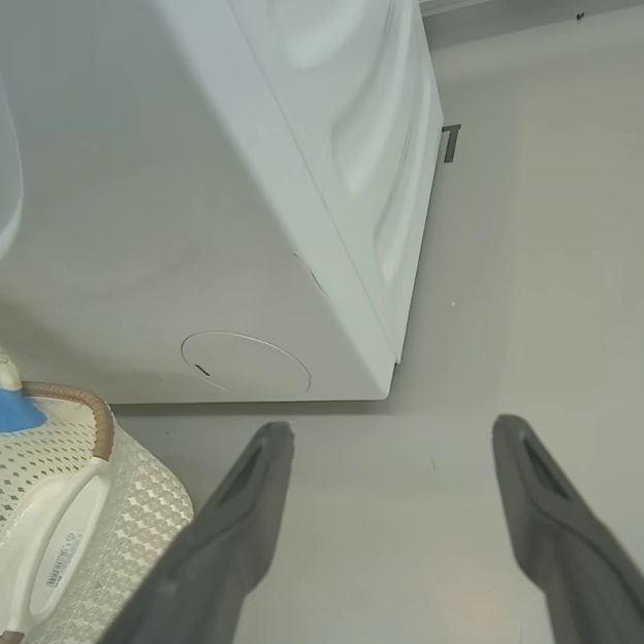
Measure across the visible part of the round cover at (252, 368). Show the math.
Real size ≈ 10.9 cm
Edges: (182, 347), (309, 385)
Apparent size = √((309 − 182)² + (385 − 347)²) = 133 px
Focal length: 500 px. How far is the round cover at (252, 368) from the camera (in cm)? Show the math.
Distance = focal length × real size / apparent size = 500 × 10.9 / 133 = 41.0 cm
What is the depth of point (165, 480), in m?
0.427
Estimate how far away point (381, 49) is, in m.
0.449
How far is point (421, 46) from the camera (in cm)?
60.1
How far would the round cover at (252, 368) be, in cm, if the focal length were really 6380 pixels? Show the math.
Distance = focal length × real size / apparent size = 6380 × 10.9 / 133 = 522.9 cm
